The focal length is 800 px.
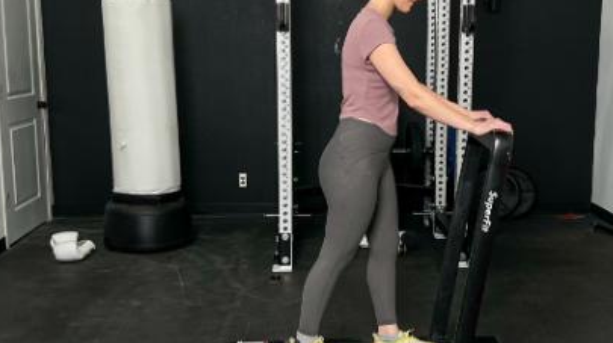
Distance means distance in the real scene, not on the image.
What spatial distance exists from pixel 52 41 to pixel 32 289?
2.19 m

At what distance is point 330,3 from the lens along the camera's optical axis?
5621 mm

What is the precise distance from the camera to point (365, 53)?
2.47m

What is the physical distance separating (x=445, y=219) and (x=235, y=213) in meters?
1.66

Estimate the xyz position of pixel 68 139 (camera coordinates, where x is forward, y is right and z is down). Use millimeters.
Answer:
(5768, -1658, -220)

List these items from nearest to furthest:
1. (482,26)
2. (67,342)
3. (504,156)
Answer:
(504,156) < (67,342) < (482,26)

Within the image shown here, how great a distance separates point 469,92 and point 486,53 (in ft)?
4.51

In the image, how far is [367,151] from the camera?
8.35ft

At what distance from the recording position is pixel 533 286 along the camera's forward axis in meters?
4.00

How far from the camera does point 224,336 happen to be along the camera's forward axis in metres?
3.40

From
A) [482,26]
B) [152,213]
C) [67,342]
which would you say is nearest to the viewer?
[67,342]

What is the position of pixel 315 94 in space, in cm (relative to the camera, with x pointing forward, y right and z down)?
(574, 7, -55)

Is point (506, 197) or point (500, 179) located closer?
point (500, 179)

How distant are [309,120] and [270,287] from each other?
76.6 inches

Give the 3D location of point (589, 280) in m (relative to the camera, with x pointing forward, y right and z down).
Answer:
(4.09, 1.48, 0.57)

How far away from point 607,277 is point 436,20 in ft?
6.21

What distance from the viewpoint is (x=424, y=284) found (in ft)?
13.3

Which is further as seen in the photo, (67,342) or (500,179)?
(67,342)

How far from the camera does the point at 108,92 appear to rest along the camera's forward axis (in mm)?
5230

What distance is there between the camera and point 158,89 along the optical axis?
192 inches

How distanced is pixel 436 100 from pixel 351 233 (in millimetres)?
521

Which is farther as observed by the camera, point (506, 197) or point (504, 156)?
point (506, 197)

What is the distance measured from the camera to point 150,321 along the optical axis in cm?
362
